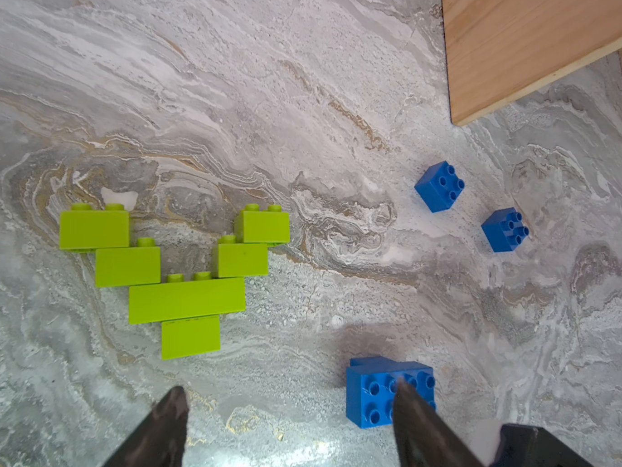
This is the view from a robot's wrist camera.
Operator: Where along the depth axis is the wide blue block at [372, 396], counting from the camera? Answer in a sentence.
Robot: Looking through the camera, the wide blue block at [372, 396] is about 20 centimetres away.
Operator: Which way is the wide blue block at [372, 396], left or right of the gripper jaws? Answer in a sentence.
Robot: In this image, the wide blue block at [372, 396] sits on the gripper's right.
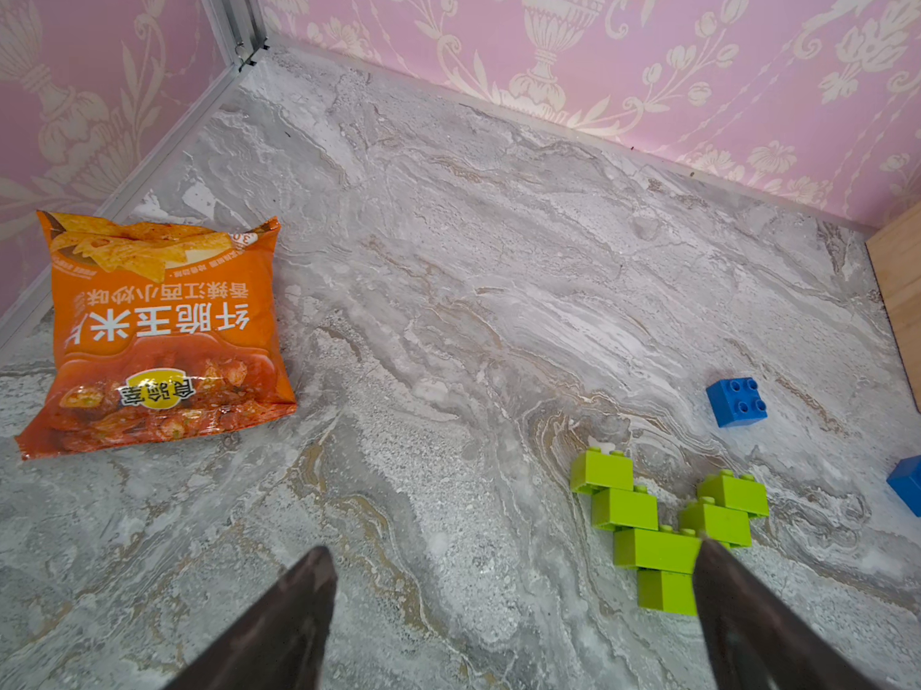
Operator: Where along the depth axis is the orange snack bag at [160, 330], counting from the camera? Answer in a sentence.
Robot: Looking through the camera, the orange snack bag at [160, 330] is about 23 centimetres away.
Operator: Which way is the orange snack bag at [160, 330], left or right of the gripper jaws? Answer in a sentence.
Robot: In this image, the orange snack bag at [160, 330] sits on the gripper's left.
